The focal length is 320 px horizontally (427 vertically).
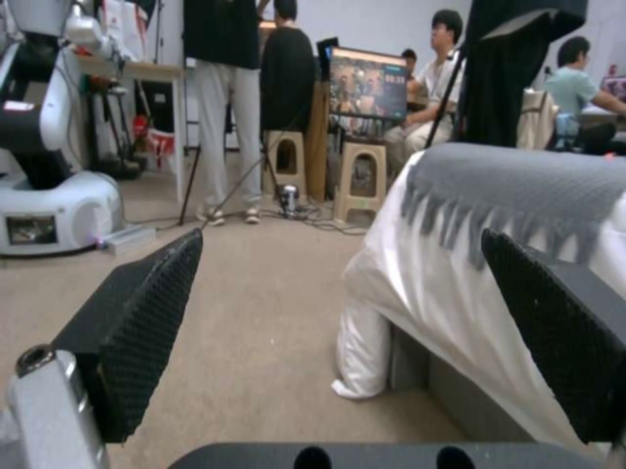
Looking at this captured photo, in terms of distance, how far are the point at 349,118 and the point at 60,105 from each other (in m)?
1.59

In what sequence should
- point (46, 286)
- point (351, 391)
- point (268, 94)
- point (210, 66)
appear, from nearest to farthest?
point (351, 391) < point (46, 286) < point (210, 66) < point (268, 94)

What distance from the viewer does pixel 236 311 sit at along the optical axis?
1188mm

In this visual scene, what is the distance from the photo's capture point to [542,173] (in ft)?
1.65

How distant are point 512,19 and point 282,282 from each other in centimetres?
110.8

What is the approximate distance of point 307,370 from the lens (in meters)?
0.96

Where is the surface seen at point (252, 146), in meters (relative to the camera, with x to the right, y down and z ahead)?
(-0.391, -0.399, 1.963)

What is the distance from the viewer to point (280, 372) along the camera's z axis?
94.0cm

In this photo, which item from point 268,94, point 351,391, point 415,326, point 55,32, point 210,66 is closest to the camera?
point 415,326

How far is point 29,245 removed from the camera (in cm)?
132.4

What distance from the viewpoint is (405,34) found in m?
4.13

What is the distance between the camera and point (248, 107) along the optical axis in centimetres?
189.5

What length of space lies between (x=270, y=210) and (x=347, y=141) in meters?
0.65

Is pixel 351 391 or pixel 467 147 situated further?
pixel 351 391

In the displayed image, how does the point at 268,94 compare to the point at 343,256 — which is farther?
the point at 268,94

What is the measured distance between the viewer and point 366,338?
2.849ft

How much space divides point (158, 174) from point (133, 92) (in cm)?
89.1

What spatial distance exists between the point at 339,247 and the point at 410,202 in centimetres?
107.7

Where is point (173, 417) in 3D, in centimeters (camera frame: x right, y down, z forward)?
(-34.8, 33.9, 77.4)

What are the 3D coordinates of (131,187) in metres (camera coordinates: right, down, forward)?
(-1.407, -0.258, 2.414)

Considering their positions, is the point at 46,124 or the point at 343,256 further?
the point at 343,256

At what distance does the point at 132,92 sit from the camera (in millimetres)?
3177

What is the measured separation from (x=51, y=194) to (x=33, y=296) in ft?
1.21
